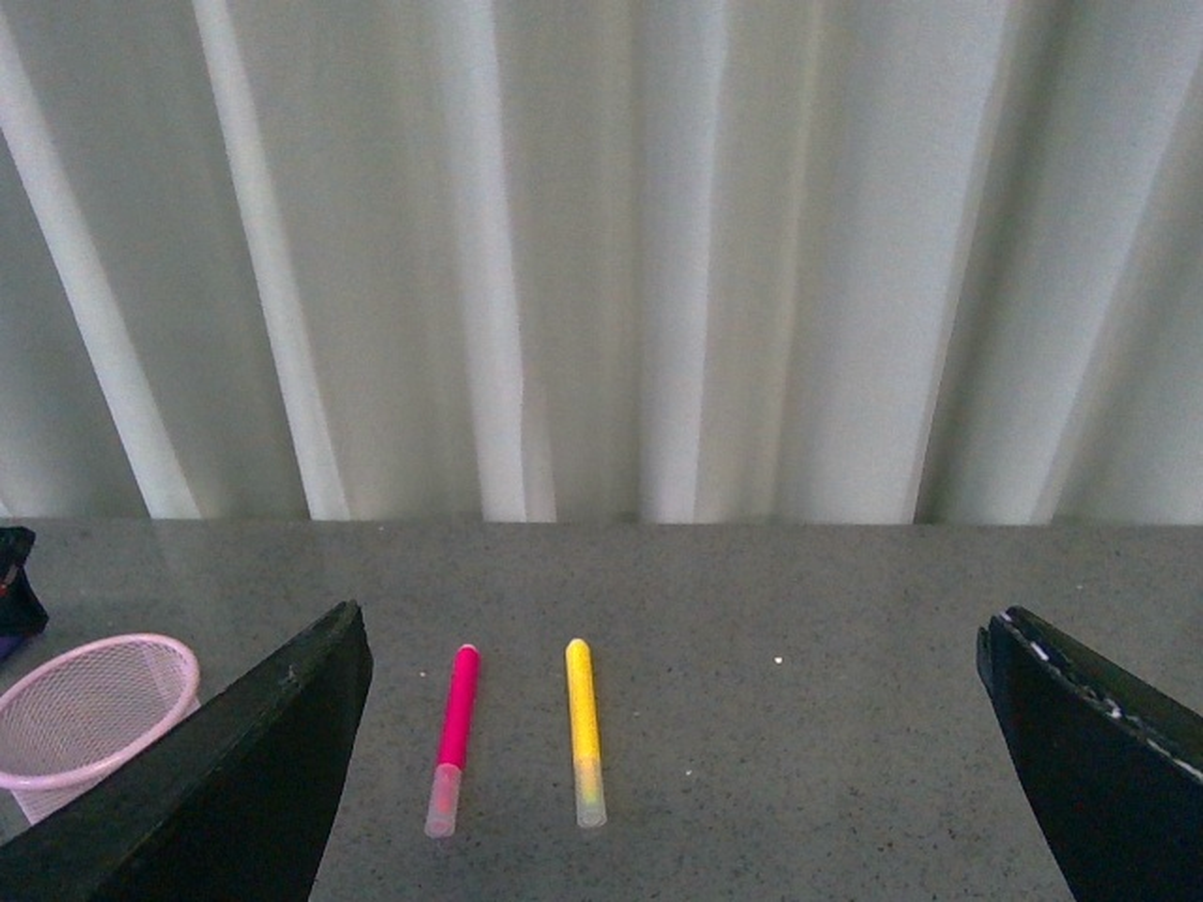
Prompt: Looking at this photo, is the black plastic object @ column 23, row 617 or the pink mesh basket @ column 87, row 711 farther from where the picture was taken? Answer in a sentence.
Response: In this photo, of the black plastic object @ column 23, row 617 and the pink mesh basket @ column 87, row 711, the more distant one is the black plastic object.

